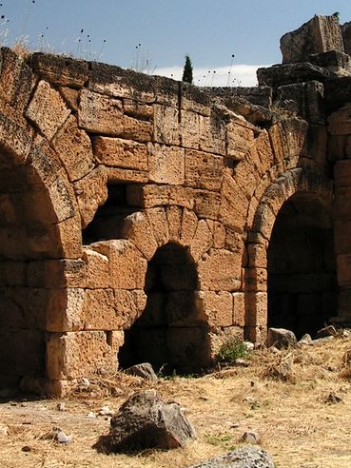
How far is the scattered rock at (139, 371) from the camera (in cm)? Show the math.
Edges: (124, 369), (157, 379)
Physical size: about 35.7 cm
Size in pixels = sqrt((157 - 124)^2 + (379 - 369)^2) = 34 px
Focal length: about 960 px
Depth = focal length * physical size / size in pixels = 960 * 35.7 / 34 = 1008.0 cm
